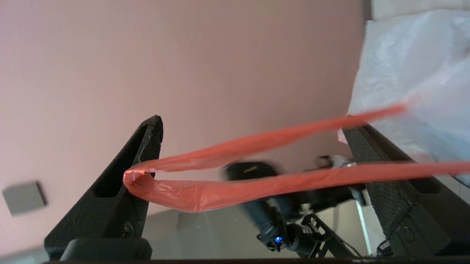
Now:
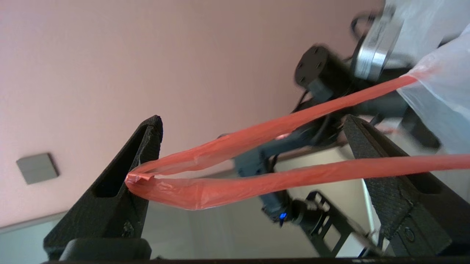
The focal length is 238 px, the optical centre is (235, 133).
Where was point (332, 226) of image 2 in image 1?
[328, 251]
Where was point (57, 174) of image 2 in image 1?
[45, 203]
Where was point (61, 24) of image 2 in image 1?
[57, 55]
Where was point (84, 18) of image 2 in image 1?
[80, 49]
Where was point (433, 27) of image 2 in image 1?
[409, 54]
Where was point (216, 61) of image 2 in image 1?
[208, 88]
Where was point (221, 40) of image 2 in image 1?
[213, 68]
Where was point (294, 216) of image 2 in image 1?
[290, 240]
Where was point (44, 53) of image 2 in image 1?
[38, 82]
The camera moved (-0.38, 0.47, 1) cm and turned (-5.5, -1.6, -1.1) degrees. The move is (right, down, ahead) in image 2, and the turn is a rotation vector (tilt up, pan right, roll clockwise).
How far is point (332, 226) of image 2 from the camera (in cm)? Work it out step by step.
Match in image 1: (328, 251)
Lens distortion: small
Without the rotation = (328, 251) rotated by (5.5, 1.6, 1.1) degrees = (330, 227)
Shift in x = 330 - 332 = -2 px, too small to triangulate
Depth by eye ≈ 72.1 cm
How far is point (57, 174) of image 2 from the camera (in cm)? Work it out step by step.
Match in image 1: (45, 203)
Lens distortion: small
Without the rotation = (45, 203) rotated by (5.5, 1.6, 1.1) degrees = (59, 174)
Shift in x = 59 - 57 = 2 px, too small to triangulate
Depth by eye ≈ 77.6 cm
